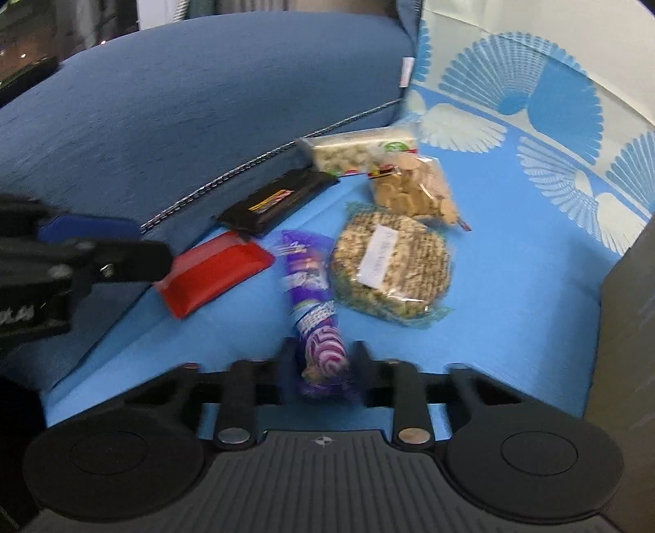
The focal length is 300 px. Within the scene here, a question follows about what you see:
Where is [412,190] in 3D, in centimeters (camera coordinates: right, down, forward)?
(6.9, -6.7, 22.8)

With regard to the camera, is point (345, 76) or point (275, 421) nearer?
point (275, 421)

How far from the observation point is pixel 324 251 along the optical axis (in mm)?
184

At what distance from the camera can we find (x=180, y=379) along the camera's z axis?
7.9cm

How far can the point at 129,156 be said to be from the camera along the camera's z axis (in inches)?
5.98

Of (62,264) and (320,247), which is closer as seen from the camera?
(62,264)

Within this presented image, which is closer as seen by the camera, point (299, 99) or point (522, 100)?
point (299, 99)

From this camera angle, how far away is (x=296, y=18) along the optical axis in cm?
23.9

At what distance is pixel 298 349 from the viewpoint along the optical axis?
0.446 ft

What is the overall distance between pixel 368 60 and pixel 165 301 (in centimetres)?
34.0

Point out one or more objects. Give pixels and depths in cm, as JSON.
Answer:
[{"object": "purple candy bar", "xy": [313, 312], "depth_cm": 14.3}]

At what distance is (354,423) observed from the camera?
0.475 feet

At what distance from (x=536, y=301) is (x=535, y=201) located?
166 millimetres

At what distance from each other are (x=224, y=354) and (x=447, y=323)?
0.14 meters

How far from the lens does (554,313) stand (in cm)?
19.3

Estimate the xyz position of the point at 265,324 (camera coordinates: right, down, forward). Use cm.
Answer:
(-3.6, 3.1, 18.5)

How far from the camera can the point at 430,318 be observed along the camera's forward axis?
184 millimetres

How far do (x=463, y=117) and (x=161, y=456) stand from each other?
0.52 meters
